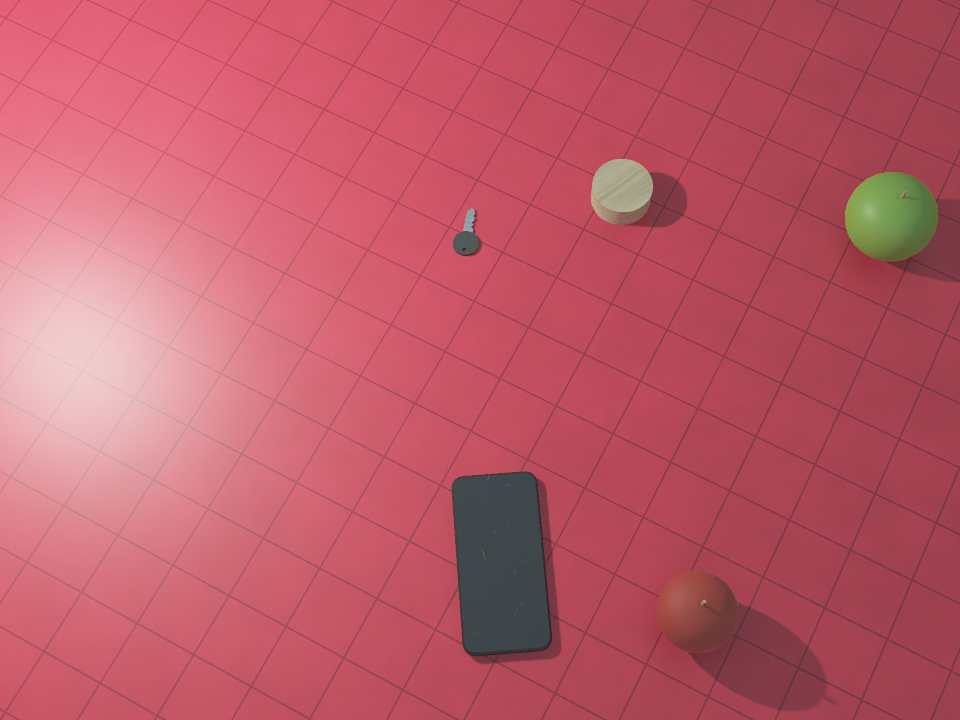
Operator: At what distance from the camera does the key at (466,237) appear, in centimeters? Answer in JSON.
Robot: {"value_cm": 123.7}
Operator: Is the cylinder at (621,191) less than 290 cm out from the lens? Answer in JSON.
Robot: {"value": true}
Operator: Compute the norm of the vector from the key at (466,237) to the spot at (673,603). I need it in centimeters. Answer in JSON.
Robot: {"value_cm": 37.5}
Operator: I need to know if the phone at (500,564) is closer than 90 cm to the camera. Answer in JSON.
Robot: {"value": false}
Operator: Between the spot at (135,123) and the spot at (492,633), which is further from where the shot was taken? Answer in JSON.
Robot: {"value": "spot at (135,123)"}
Operator: Check: the spot at (190,167) nearer than 200 cm to camera? Answer in JSON.
Robot: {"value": true}
Operator: From the camera, how far is the spot at (646,454), in centimeters? Answer in JSON.
Robot: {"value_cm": 116.4}
